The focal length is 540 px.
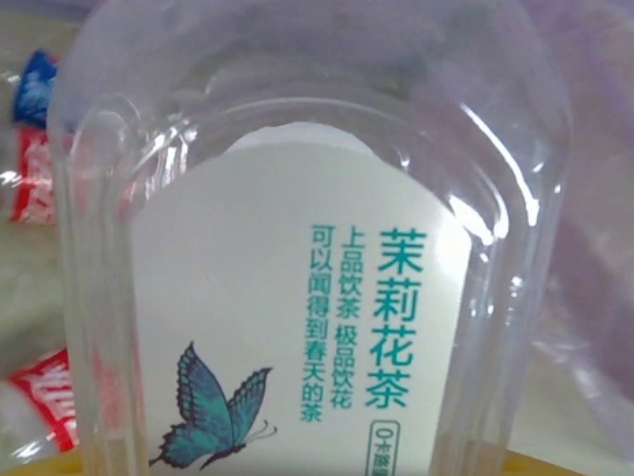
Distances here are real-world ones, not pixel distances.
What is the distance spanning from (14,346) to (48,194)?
98 mm

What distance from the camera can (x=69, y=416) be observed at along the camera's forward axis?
26.1 cm

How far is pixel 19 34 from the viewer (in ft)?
1.445

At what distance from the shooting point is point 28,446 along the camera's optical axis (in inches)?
9.87

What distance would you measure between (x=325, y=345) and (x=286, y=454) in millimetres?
13

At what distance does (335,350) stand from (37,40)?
0.496 metres

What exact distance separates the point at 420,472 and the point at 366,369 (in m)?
0.014

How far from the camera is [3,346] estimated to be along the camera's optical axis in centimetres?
31.3

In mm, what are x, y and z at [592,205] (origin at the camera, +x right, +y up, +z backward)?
(203, 23, -412)

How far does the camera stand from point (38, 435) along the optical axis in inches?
9.93

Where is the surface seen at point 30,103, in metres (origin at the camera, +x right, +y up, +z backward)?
(-0.200, 0.094, -0.365)

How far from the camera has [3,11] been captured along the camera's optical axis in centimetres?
44.6

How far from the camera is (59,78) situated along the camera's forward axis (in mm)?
374

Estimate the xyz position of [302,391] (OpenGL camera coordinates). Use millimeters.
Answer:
(-2, -16, -56)

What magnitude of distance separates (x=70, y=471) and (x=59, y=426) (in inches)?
8.60

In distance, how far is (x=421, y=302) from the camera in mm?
56

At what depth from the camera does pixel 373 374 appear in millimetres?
56
